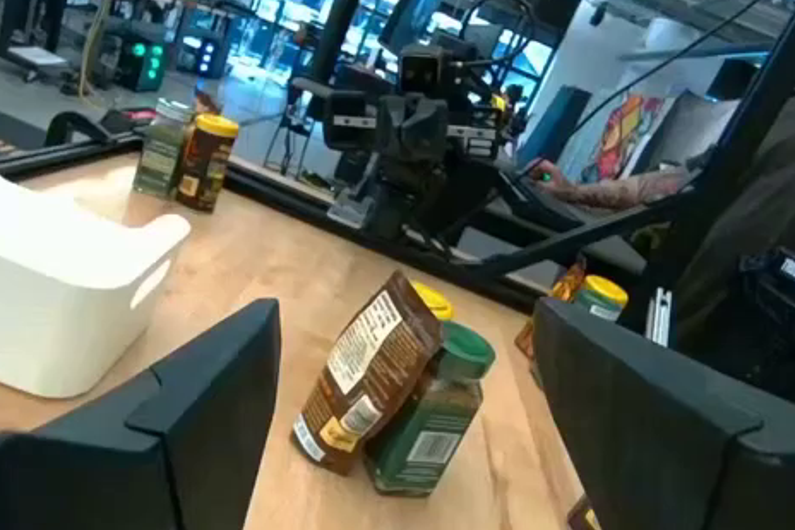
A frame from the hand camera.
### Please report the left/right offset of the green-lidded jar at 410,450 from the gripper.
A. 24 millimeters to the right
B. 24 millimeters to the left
A

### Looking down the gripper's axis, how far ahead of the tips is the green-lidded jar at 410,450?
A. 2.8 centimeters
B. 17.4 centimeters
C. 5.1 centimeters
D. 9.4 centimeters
B

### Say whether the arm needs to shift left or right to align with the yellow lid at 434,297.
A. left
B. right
B

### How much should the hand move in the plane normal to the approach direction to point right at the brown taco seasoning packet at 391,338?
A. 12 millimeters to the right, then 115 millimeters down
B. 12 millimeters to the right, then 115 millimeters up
A

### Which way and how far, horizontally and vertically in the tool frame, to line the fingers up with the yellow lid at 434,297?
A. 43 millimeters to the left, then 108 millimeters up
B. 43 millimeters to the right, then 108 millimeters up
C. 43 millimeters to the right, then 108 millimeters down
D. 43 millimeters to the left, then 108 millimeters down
C

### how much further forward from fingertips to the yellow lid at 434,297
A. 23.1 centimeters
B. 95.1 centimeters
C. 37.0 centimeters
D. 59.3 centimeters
A

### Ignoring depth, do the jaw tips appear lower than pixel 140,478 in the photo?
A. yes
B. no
B

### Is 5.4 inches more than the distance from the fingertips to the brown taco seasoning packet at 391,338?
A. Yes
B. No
B

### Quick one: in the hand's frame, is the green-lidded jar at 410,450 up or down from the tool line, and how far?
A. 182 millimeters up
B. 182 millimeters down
B

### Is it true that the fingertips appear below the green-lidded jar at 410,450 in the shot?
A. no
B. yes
A

